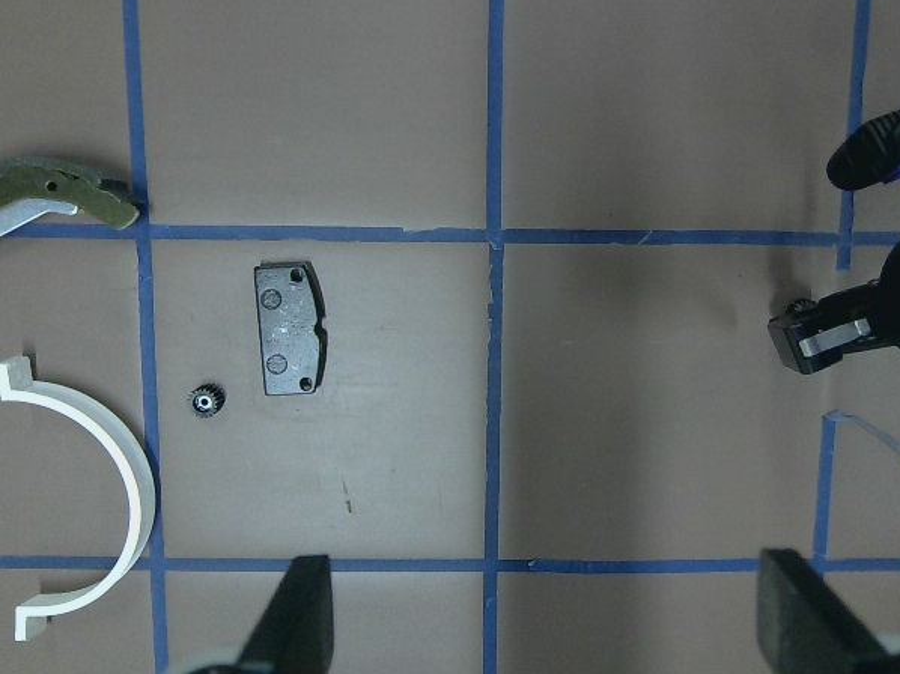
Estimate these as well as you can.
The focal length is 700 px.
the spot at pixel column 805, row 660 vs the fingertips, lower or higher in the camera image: lower
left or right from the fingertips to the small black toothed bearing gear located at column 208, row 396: left
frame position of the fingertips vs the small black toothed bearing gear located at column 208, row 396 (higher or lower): lower
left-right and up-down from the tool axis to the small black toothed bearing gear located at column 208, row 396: 8.1in left, 1.3in down
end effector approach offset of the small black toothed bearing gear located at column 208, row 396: 12.4in
